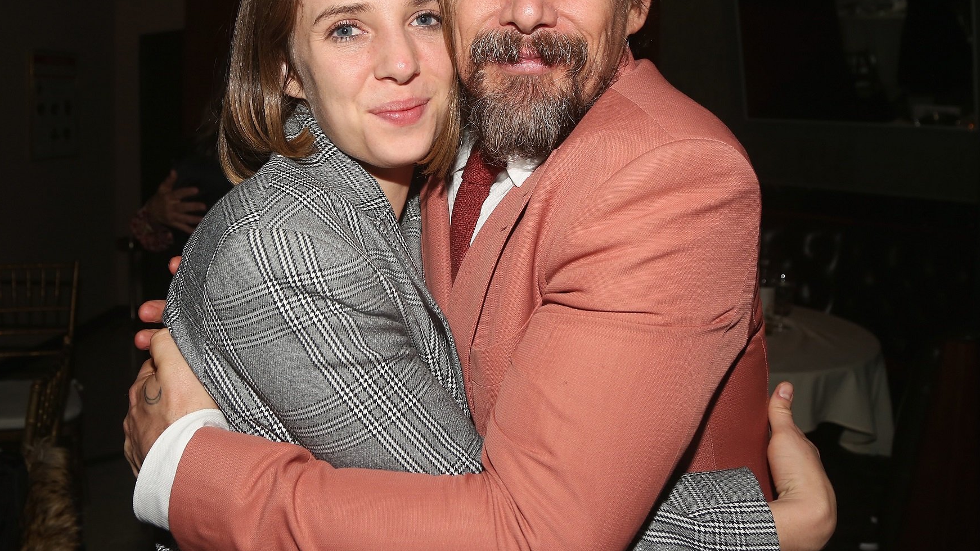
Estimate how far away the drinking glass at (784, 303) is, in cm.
386.3
